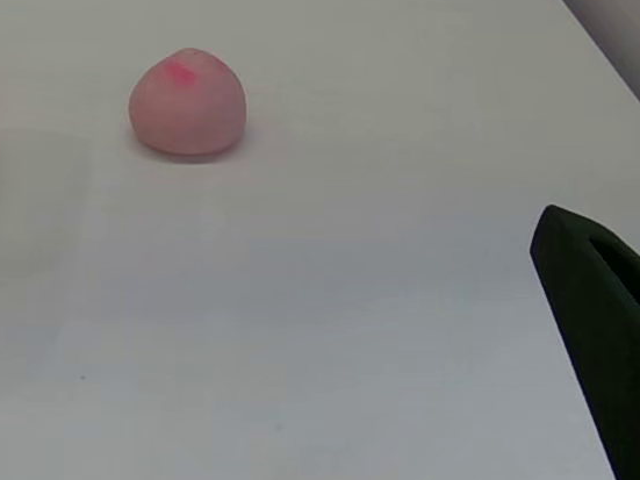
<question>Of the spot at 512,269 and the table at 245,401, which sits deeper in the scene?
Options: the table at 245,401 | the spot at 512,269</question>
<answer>the spot at 512,269</answer>
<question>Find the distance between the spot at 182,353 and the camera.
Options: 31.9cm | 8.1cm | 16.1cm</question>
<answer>31.9cm</answer>
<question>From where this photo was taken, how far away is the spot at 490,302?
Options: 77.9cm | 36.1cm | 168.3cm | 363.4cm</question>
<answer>36.1cm</answer>
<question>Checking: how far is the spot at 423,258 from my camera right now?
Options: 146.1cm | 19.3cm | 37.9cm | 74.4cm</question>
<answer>37.9cm</answer>
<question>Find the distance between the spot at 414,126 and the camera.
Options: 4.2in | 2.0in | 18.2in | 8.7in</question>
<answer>18.2in</answer>
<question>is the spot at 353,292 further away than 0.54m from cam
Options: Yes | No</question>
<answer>No</answer>
